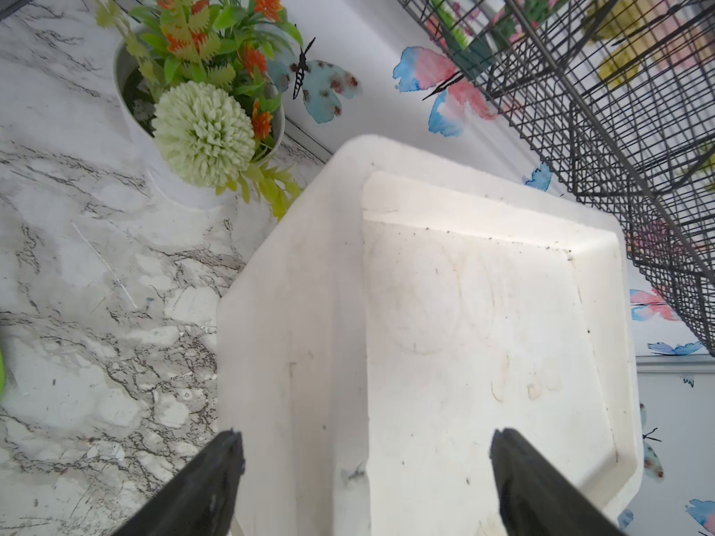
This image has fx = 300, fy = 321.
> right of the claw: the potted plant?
No.
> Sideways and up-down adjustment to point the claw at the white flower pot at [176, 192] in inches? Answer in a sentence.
Shift 7.4 inches left and 0.7 inches up.
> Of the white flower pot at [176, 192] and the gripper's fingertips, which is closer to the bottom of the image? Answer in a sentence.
The gripper's fingertips are nearer the bottom of the image than the white flower pot at [176, 192].
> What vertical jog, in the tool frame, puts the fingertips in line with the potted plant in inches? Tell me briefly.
3.9 inches up in the tool frame.
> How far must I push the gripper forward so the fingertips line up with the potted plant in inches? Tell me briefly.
Approx. 6.5 inches.
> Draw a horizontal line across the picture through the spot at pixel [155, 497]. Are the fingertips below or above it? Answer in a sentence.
In the picture, the fingertips are above the spot at pixel [155, 497].
